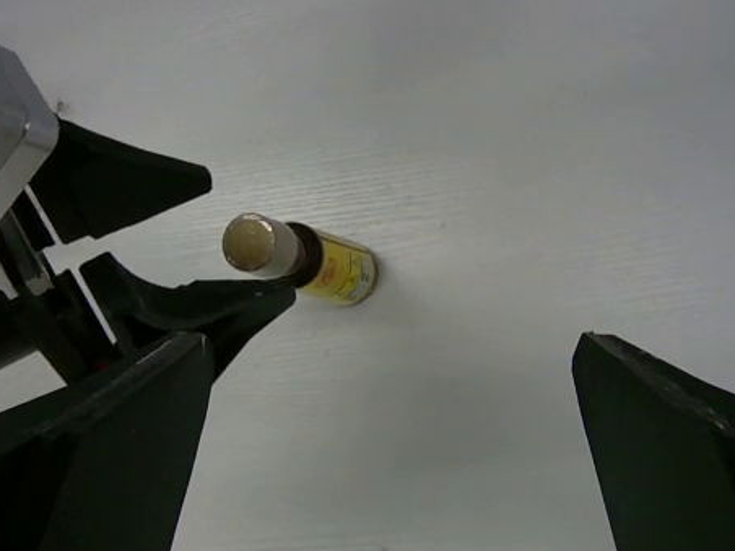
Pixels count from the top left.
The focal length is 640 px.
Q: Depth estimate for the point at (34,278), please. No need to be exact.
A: 0.21m
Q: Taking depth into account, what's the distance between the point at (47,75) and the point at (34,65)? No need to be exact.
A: 0.02m
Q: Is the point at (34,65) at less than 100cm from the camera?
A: Yes
